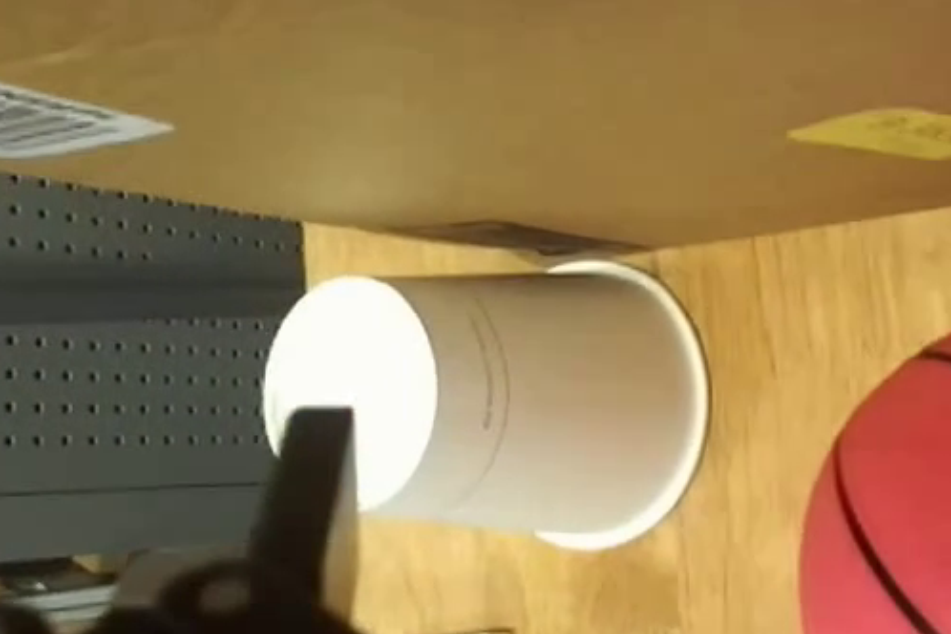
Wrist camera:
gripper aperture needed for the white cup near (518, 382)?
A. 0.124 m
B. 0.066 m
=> B. 0.066 m
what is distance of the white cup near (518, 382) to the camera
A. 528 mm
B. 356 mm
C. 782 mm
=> B. 356 mm
